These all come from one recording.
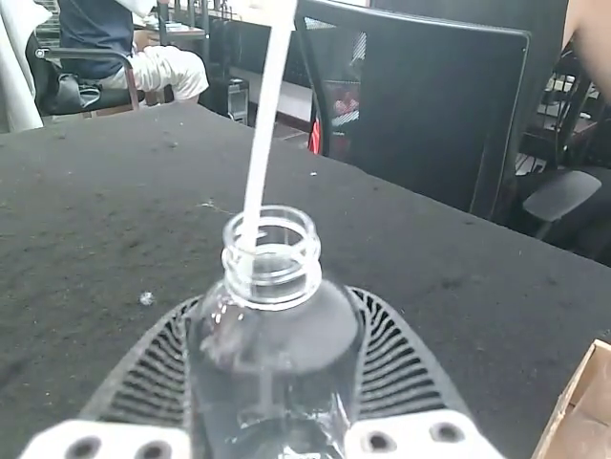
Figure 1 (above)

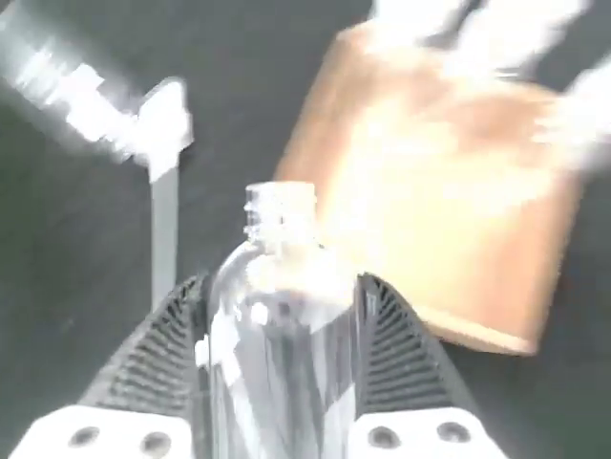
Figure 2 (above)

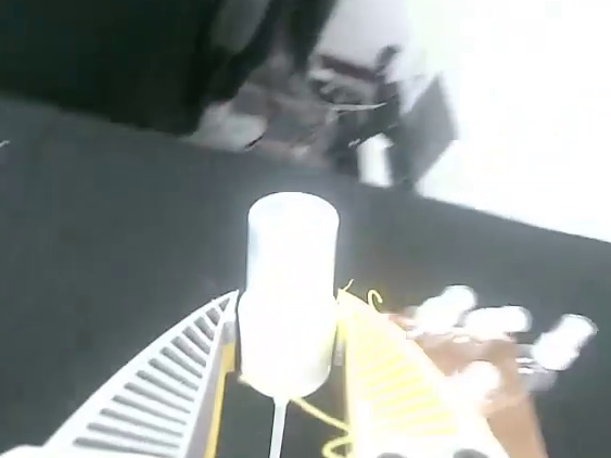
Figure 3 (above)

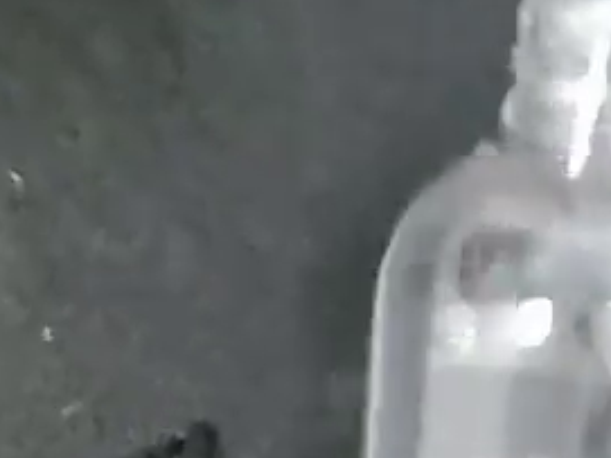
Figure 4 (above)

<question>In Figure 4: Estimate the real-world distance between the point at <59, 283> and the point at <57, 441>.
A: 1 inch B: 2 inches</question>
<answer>A</answer>
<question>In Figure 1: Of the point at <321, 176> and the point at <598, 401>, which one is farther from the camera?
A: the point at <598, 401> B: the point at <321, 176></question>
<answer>B</answer>
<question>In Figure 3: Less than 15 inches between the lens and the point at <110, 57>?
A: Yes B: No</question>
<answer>B</answer>
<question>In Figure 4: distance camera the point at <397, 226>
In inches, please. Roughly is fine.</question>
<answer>5 inches.</answer>
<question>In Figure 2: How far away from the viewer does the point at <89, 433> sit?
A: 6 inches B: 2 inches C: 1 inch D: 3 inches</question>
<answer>D</answer>
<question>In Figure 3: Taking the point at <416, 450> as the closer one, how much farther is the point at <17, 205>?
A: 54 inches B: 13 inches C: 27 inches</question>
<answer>B</answer>
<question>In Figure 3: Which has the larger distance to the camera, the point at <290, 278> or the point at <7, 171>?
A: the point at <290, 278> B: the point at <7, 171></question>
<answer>B</answer>
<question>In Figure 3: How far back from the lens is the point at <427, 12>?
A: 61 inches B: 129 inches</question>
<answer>A</answer>
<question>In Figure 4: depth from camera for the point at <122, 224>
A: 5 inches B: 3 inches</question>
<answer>A</answer>
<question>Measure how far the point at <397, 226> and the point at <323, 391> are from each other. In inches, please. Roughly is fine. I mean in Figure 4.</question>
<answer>1 inch.</answer>
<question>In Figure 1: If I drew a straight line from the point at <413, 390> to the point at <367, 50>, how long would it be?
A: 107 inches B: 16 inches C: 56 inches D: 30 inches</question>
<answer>D</answer>
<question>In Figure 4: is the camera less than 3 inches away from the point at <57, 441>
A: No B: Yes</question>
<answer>A</answer>
